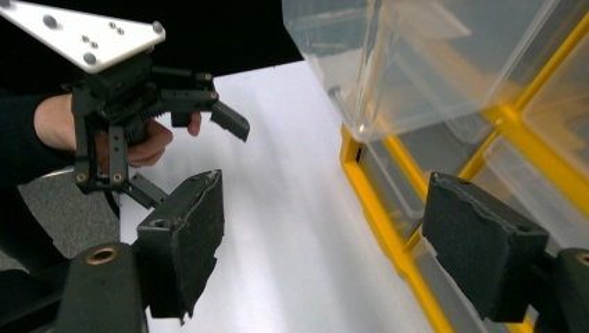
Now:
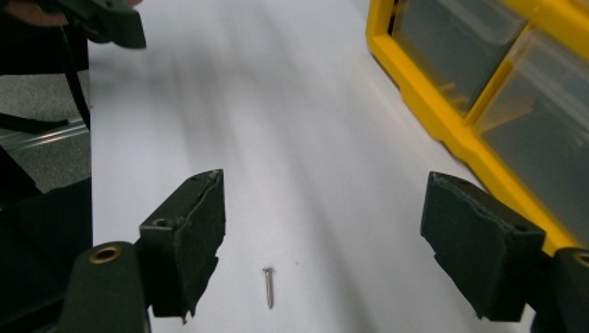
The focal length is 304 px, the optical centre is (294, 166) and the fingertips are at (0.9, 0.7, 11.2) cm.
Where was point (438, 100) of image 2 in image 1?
[386, 224]
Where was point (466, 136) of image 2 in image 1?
[403, 260]
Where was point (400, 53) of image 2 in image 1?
[363, 179]
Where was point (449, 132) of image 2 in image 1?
[391, 254]
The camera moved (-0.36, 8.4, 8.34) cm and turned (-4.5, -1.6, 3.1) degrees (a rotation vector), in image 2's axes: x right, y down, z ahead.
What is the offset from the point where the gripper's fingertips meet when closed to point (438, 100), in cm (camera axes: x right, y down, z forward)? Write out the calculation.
Same point in image 1: (386, 224)
Lens distortion: small
Without the rotation = (386, 224) rotated by (4.5, 1.6, -3.1) degrees = (397, 195)
Disparity in y = 195 − 100 = 95 px
Pixels from centre = 195 − 166 = 29 px
Depth = (focal length × move down − pixels from centre × move ahead) / disparity = (304 × 8.4 − 29 × 8.34) / 95 = (2553.6 − 241.86) / 95 = 2311.74 / 95 = 24.3 cm
Right of the camera = (x − centre x) × depth / focal length = (438 − 294) × 24.3 / 304 = 11.5 cm
Down from the camera = (y − centre y) × depth / focal length = (100 − 166) × 24.3 / 304 = -5.3 cm
Offset = (right, down, depth) − fingertips = (11.5, -5.3, 24.3) − (0.9, 0.7, 11.2) = (10.6, -6.0, 13.1) cm
Between the fingers? no
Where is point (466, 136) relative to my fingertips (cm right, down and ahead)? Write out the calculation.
Same point in image 1: (403, 260)
Lens distortion: small
Without the rotation = (403, 260) rotated by (4.5, 1.6, -3.1) degrees = (415, 229)
Disparity in y = 229 − 136 = 93 px
Pixels from centre = 229 − 166 = 63 px
Depth = (focal length × move down − pixels from centre × move ahead) / disparity = (304 × 8.4 − 63 × 8.34) / 93 = (2553.6 − 525.42) / 93 = 2028.18 / 93 = 21.8 cm
Right of the camera = (x − centre x) × depth / focal length = (466 − 294) × 21.8 / 304 = 12.3 cm
Down from the camera = (y − centre y) × depth / focal length = (136 − 166) × 21.8 / 304 = -2.2 cm
Offset = (right, down, depth) − fingertips = (12.3, -2.2, 21.8) − (0.9, 0.7, 11.2) = (11.4, -2.9, 10.6) cm
Between the fingers? no
